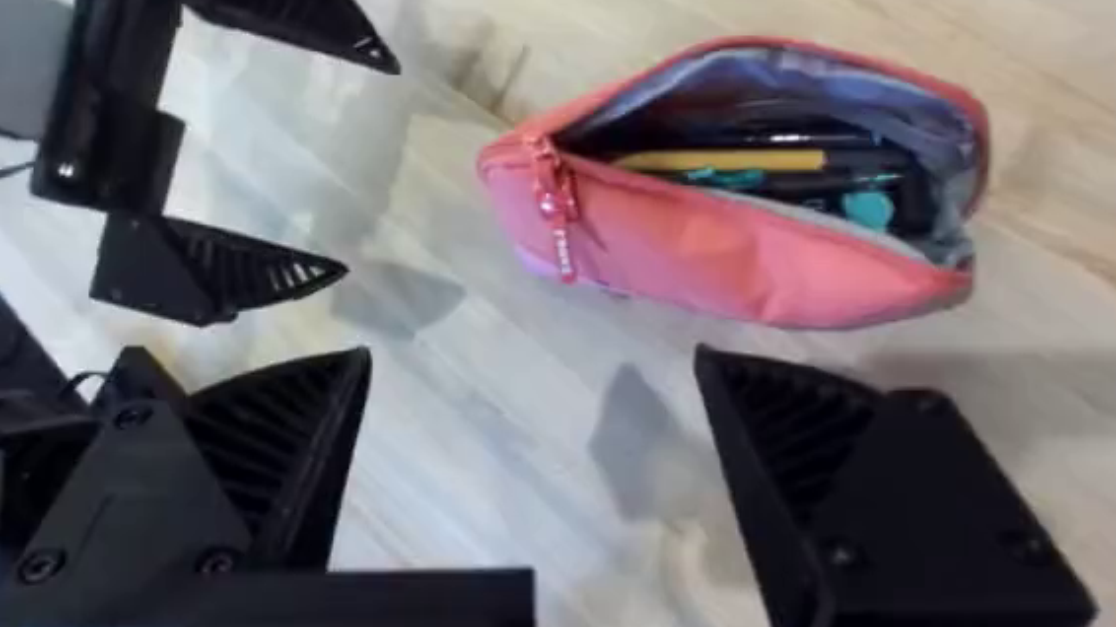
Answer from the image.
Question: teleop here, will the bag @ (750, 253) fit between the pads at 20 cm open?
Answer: Yes

